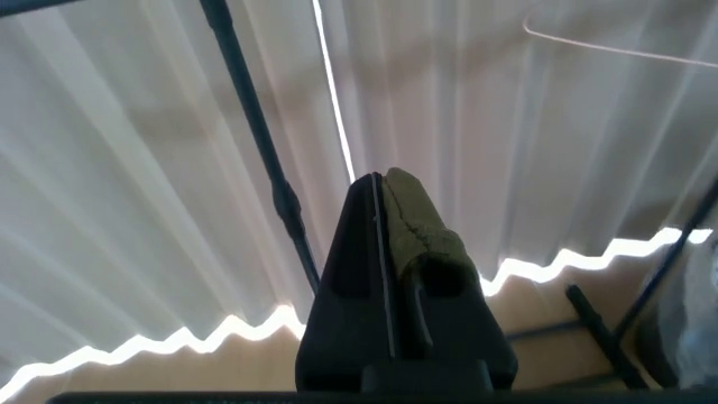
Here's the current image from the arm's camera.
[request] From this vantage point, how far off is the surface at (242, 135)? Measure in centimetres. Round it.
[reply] I'd say 72 centimetres.
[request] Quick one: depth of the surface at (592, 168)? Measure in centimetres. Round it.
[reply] I'd estimate 94 centimetres.
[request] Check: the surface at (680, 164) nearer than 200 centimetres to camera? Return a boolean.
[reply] true
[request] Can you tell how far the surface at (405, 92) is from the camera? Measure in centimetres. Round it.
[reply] Roughly 72 centimetres from the viewpoint.
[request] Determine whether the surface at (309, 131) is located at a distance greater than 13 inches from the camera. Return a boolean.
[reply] true
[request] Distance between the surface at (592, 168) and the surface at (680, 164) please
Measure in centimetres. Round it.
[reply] Somewhere around 27 centimetres.
